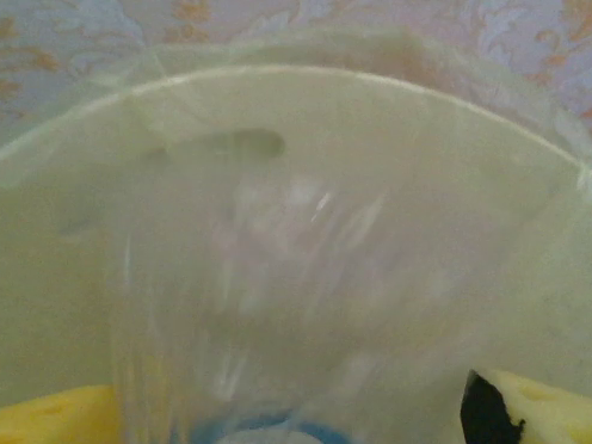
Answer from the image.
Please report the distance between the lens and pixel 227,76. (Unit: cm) approx. 14.4 centimeters
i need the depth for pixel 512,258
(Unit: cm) approx. 20.2 centimeters
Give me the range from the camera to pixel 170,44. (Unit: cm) approx. 14.8 centimeters
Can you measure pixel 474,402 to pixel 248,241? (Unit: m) approx. 0.117 meters
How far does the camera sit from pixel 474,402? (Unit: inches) approx. 3.5 inches
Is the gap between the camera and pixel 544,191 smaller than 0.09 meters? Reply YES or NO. NO
